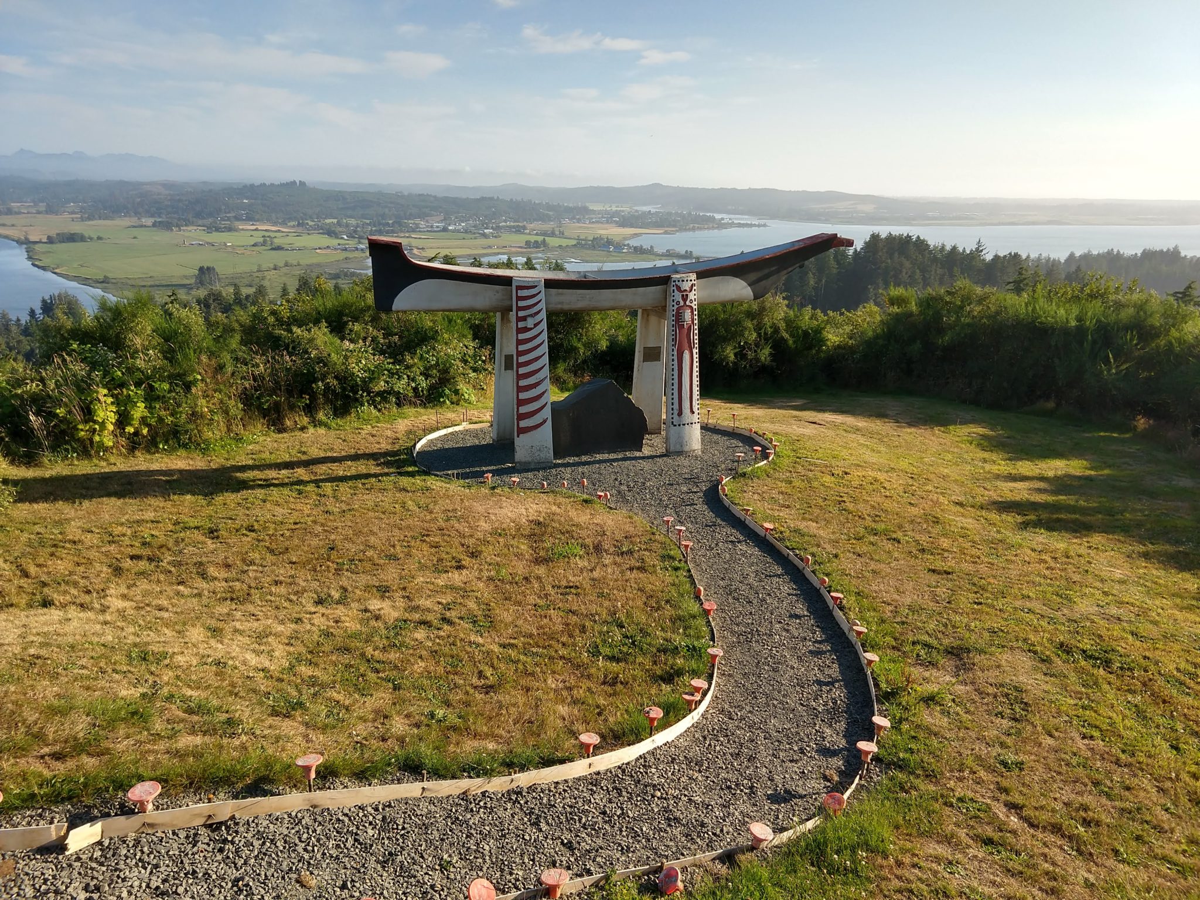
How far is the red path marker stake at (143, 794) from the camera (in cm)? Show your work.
Opposite edges: (127, 792), (160, 792)
Physical size: about 22.8 cm
Size in pixels = 160 - 127 = 33 px
Focal length: about 670 px
Distance = focal length * physical size / size in pixels = 670 * 22.8 / 33 = 462.9 cm
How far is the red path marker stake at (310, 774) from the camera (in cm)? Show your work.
Opposite edges: (321, 754), (308, 790)
Physical size: about 29.2 cm
Size in pixels = sqrt((321 - 308)^2 + (790 - 754)^2) = 38 px
Distance = focal length * physical size / size in pixels = 670 * 29.2 / 38 = 514.8 cm
